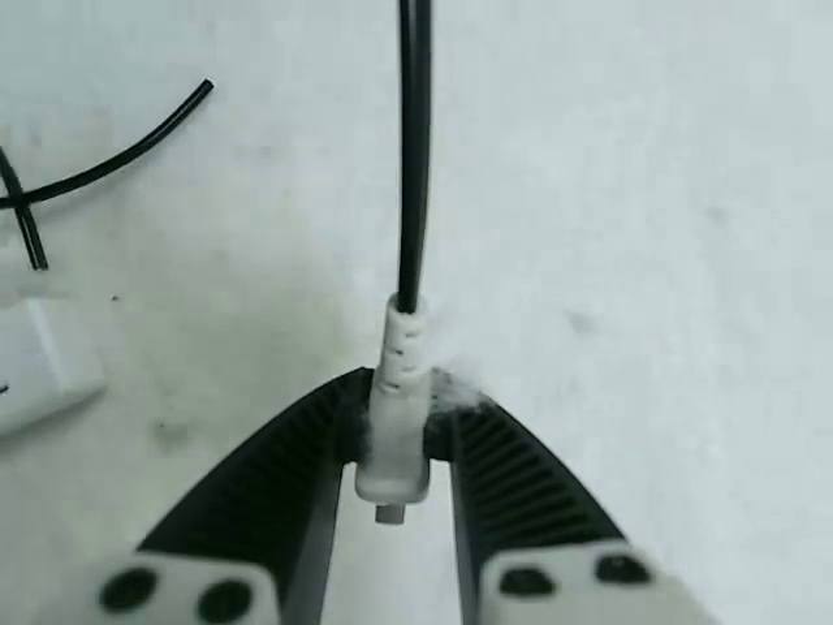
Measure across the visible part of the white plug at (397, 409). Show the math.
Physical span ≈ 1.2 cm
Edges: (370, 405), (428, 415)
Span in pixels = √((428 − 370)² + (415 − 405)²) = 59 px
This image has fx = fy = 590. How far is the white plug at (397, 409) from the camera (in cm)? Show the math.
Distance = focal length × physical span ÷ span in pixels = 590 × 1.2 ÷ 59 = 12.0 cm
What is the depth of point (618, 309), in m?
0.17
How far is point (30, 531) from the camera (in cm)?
17.4
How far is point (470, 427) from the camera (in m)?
0.12
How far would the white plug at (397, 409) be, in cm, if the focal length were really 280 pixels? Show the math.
Distance = focal length × physical span ÷ span in pixels = 280 × 1.2 ÷ 59 = 5.7 cm
